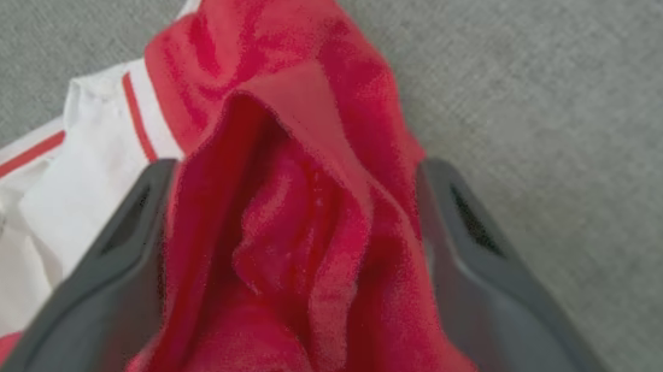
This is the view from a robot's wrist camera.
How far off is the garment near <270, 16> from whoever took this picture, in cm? around 13.0 cm
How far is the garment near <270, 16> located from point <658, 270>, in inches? around 4.1 in
